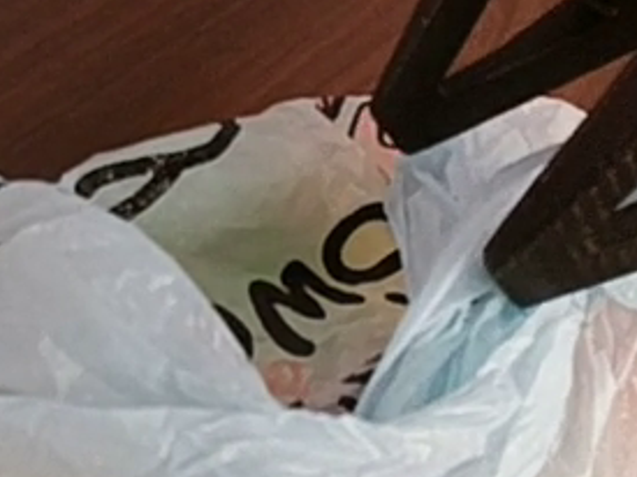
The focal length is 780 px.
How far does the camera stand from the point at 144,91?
0.33 m

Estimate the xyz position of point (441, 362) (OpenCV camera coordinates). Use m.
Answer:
(0.018, 0.018, 0.113)

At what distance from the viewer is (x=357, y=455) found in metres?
0.09

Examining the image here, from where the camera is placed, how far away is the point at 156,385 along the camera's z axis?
0.10 meters

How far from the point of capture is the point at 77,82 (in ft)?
1.06

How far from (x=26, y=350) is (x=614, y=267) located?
0.09m

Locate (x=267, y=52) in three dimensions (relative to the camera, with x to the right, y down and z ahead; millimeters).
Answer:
(-23, -89, 366)

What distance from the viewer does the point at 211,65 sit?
1.151 ft

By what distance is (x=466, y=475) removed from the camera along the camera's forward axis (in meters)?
0.10

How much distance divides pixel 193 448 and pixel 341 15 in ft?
1.12

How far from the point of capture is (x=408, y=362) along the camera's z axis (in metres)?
0.11

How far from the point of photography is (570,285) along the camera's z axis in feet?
0.40

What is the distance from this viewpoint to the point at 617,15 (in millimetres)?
161

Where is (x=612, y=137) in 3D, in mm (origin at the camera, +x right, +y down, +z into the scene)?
(42, -14, 106)
